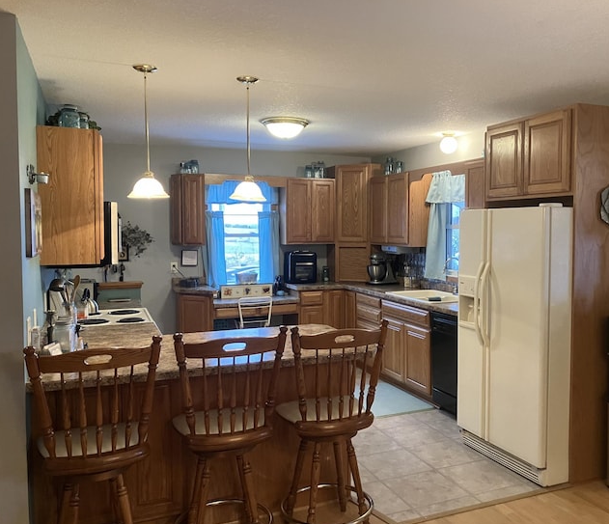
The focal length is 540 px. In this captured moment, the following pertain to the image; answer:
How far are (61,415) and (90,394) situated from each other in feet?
0.48

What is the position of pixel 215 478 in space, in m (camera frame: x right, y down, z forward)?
(-0.45, 1.10, 2.73)

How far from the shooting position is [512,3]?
84.0 inches

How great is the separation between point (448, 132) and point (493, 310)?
2133 mm

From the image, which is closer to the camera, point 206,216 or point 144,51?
point 144,51

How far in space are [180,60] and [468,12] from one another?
148 centimetres

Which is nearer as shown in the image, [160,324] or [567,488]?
[567,488]

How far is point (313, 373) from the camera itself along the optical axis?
288 centimetres

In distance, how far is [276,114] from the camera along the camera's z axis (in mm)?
4224

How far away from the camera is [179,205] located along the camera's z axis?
5.75 metres

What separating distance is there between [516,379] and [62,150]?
3.01 m

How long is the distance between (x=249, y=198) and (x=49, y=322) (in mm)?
1380

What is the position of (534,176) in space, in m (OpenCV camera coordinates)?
(1.45, -0.54, 3.41)

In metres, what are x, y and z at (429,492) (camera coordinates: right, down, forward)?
(0.73, 1.35, 3.14)

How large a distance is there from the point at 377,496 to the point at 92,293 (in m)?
3.51

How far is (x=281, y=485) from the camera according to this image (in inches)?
112

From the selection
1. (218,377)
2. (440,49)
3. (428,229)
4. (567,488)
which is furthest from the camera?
(428,229)

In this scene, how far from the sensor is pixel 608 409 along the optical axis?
3.25 m

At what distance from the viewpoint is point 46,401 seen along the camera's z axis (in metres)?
2.20

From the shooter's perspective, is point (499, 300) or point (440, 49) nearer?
point (440, 49)

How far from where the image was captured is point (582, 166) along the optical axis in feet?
10.3

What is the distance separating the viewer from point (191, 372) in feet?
8.27

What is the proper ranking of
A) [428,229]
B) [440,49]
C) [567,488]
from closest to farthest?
1. [440,49]
2. [567,488]
3. [428,229]
